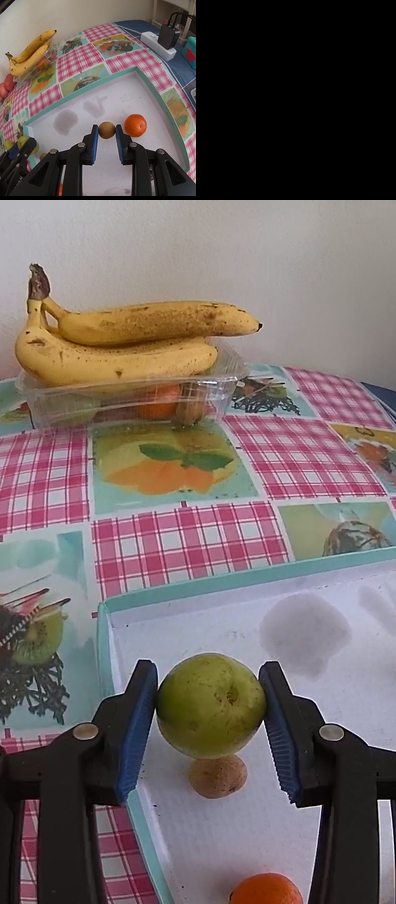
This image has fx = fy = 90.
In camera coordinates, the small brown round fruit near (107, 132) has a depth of 5 in.
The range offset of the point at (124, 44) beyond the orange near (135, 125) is 4 in.
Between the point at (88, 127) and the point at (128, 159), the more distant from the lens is the point at (88, 127).
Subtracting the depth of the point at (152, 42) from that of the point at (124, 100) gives -1 in.
